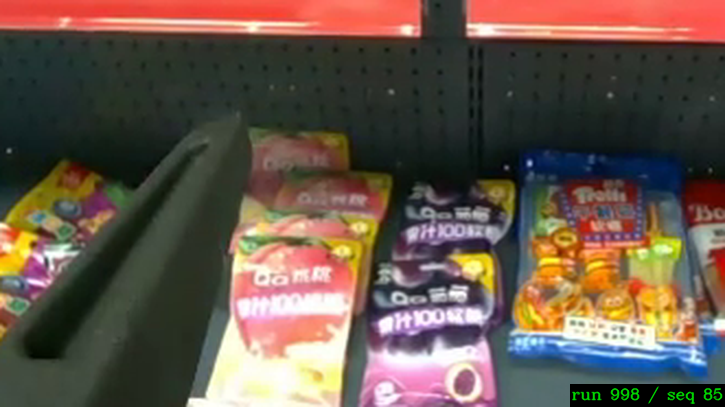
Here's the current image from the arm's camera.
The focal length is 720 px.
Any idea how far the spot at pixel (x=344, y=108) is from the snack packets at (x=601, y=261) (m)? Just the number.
0.293
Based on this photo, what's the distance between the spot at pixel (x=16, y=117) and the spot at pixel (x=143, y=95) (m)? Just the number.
0.146
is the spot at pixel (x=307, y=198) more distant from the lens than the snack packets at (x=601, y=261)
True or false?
True.
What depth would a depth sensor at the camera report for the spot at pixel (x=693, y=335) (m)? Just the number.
0.556
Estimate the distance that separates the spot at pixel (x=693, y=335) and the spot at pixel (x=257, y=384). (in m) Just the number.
0.358
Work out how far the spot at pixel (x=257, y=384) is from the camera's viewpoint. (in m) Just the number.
0.602
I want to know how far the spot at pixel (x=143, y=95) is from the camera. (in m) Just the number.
0.752
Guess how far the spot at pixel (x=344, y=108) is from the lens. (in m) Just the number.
0.724
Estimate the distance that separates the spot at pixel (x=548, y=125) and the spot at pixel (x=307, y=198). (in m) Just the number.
0.254
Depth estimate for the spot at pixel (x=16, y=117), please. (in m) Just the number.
0.799
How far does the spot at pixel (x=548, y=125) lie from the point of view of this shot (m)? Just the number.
0.699
